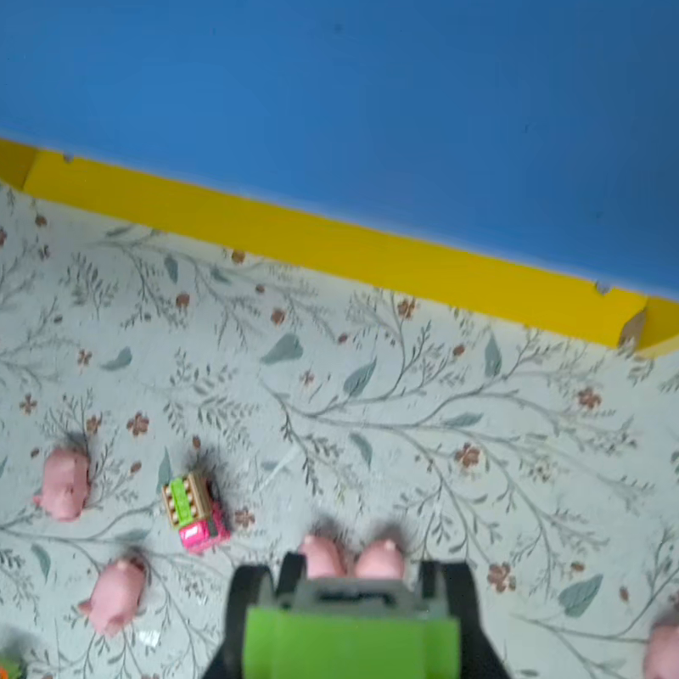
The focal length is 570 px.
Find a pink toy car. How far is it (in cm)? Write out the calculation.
Pixel: (191, 494)
Edges: (182, 476), (208, 549)
Size in pixels = sqrt((208 - 182)**2 + (549 - 476)**2) = 77 px
Actual size ~ 4.9 cm
Depth = focal length * actual size / size in pixels = 570 * 4.9 / 77 = 36.3 cm
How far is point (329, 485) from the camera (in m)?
0.403
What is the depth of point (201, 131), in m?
0.306
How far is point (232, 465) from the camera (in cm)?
41.5
